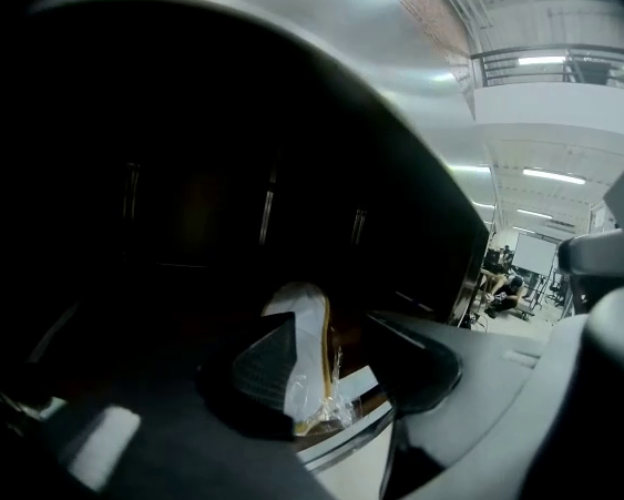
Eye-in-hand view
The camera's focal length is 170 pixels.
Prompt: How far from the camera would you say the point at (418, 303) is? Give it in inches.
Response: 17.1 in.

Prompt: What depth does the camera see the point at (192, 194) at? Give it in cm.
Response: 37.1 cm.

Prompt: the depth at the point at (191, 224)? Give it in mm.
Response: 394 mm.

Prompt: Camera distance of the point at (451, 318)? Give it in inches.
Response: 13.9 in.

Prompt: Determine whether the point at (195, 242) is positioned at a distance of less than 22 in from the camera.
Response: Yes.

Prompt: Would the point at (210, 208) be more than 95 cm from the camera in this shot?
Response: No.

